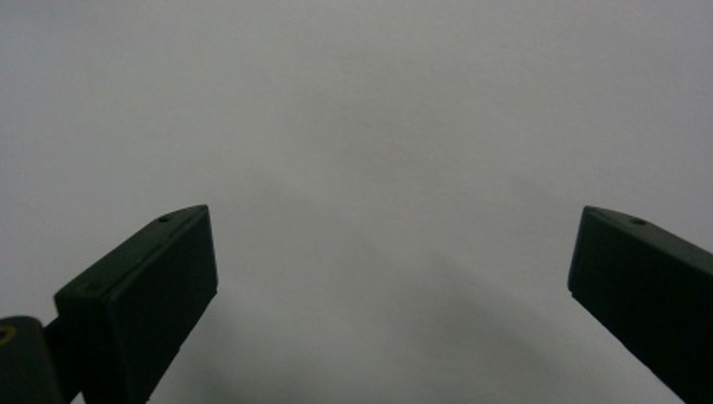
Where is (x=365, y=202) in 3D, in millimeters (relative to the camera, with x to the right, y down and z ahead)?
(4, 1, 149)

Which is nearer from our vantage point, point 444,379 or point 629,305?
point 629,305

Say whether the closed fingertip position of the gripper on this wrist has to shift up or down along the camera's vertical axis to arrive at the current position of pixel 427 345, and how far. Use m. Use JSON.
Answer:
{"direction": "down", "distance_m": 0.046}

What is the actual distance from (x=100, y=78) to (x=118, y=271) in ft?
0.492

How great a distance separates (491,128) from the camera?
0.158 m

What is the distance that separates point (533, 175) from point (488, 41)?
68mm

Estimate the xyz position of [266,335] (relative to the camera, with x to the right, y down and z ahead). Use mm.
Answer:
(-33, 49, 133)

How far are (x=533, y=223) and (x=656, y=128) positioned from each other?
0.072 meters

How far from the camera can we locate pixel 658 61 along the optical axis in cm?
16.6

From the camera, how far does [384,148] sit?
0.508 ft

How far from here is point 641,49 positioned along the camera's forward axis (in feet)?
0.552

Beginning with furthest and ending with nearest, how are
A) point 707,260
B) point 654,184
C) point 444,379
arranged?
point 654,184
point 444,379
point 707,260

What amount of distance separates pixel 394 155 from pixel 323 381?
0.091 meters

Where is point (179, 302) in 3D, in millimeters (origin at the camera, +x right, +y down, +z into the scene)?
(-36, 21, 75)

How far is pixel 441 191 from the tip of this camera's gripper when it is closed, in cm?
4.7

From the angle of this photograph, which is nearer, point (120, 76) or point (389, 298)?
point (389, 298)

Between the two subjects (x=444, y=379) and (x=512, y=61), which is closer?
(x=444, y=379)

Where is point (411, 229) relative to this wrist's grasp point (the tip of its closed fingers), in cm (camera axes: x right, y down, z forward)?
(1.3, 0.5, 3.3)

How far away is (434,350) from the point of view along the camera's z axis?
0.435ft

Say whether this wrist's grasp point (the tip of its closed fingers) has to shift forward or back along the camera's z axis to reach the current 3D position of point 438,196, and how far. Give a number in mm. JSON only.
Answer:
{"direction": "forward", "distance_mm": 37}

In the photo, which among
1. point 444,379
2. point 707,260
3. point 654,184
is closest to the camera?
point 707,260

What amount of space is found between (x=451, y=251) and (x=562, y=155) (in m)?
0.065

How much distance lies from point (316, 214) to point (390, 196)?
31 mm

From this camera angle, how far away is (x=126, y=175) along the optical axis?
0.151 metres

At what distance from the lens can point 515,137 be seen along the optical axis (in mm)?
157

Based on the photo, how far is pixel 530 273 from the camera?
0.462 ft

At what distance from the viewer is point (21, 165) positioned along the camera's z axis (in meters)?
0.153
